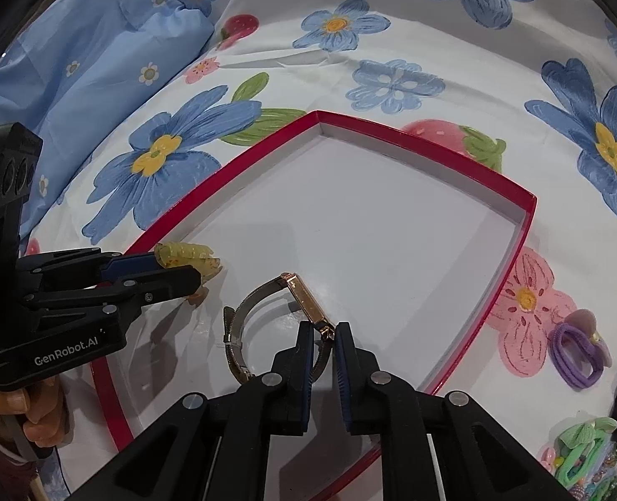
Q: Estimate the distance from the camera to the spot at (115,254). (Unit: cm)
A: 14.1
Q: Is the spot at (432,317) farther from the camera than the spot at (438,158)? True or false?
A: False.
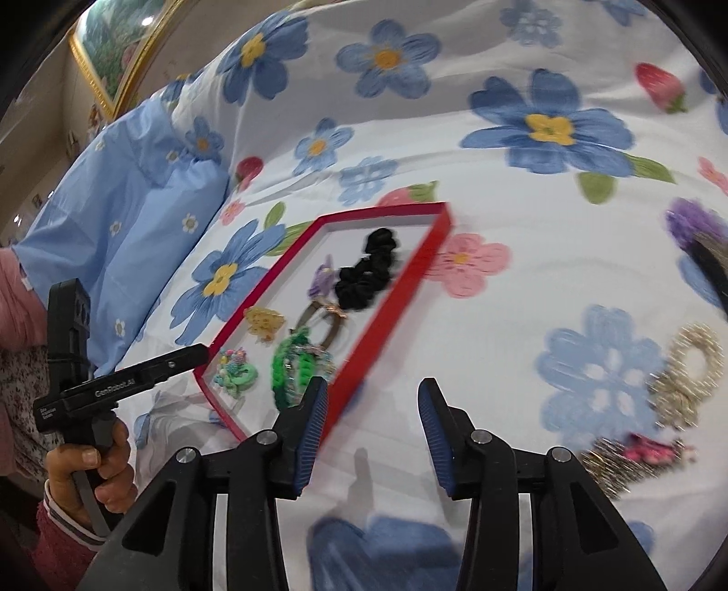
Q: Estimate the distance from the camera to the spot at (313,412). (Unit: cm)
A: 9.5
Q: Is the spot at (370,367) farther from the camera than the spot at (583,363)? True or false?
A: True.
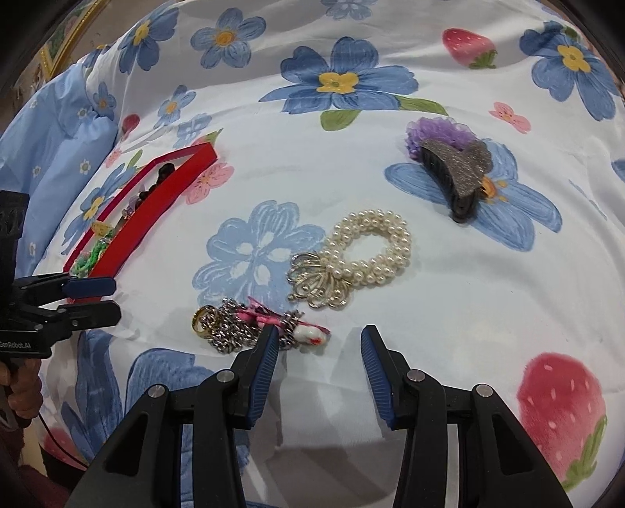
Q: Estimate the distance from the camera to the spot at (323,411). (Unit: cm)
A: 10.2
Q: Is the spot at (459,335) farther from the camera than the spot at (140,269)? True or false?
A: False.
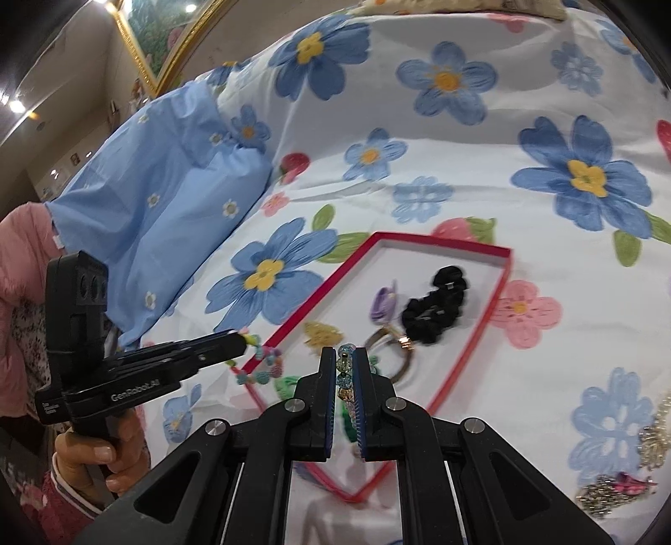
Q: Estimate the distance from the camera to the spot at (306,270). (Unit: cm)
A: 41.1
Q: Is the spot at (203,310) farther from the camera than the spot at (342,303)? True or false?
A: True.
